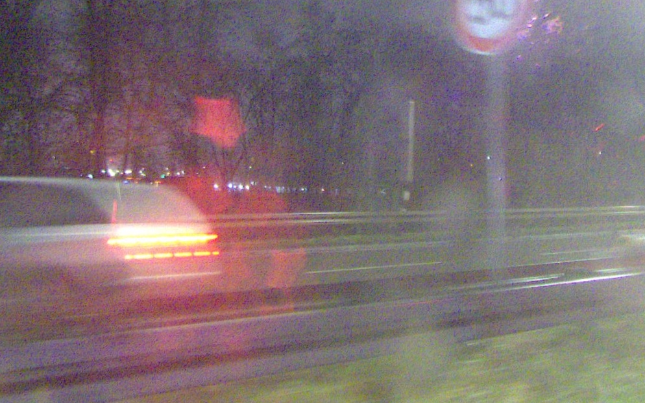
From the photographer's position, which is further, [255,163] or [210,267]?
[255,163]

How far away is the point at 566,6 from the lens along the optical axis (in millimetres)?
4097

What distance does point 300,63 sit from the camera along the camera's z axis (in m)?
45.0

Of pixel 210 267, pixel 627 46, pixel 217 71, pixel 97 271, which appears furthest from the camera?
pixel 627 46

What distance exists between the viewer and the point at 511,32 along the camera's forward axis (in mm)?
4306

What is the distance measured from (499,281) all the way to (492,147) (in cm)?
2584

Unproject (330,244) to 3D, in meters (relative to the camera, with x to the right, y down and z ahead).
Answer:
(0.19, 1.00, 15.44)

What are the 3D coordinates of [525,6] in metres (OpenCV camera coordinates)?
(1.35, -1.25, 4.20)

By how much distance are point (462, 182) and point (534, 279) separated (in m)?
19.4

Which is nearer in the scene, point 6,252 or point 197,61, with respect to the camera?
point 6,252

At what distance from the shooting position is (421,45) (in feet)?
15.5

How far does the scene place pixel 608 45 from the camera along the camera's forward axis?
107 ft

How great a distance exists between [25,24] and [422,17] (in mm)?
27709

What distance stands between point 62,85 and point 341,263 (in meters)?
21.6

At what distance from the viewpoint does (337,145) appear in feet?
58.5

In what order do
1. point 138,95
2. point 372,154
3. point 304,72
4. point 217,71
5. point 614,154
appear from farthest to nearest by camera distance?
point 304,72, point 614,154, point 217,71, point 138,95, point 372,154

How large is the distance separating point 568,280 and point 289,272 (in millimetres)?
5745

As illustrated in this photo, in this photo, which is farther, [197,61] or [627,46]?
[627,46]

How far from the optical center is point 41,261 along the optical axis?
18.1 feet

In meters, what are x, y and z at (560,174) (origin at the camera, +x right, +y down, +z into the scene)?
(10.57, -1.15, 28.30)

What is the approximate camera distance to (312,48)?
4441 centimetres

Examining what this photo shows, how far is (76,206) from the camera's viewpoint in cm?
598

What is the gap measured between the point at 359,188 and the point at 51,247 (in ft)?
42.0
